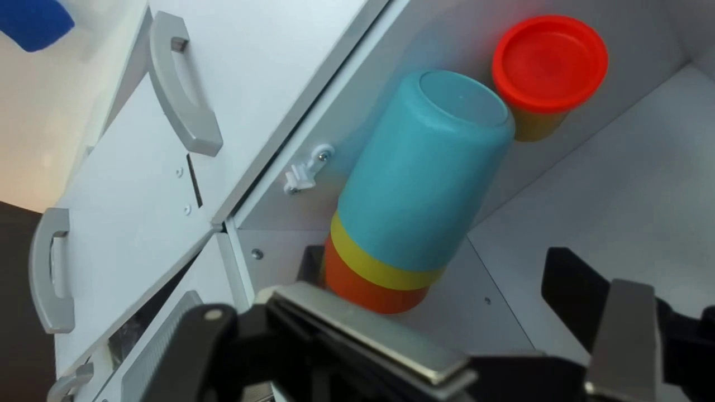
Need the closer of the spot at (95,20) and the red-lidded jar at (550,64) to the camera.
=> The red-lidded jar at (550,64)
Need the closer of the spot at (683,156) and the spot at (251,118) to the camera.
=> The spot at (251,118)
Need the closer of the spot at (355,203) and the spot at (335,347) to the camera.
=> The spot at (335,347)
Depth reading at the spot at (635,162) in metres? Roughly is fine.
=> 0.34 m
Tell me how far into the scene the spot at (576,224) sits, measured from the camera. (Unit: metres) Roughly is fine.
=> 0.37 m
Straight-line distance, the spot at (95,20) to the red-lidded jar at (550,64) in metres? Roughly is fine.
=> 0.50 m
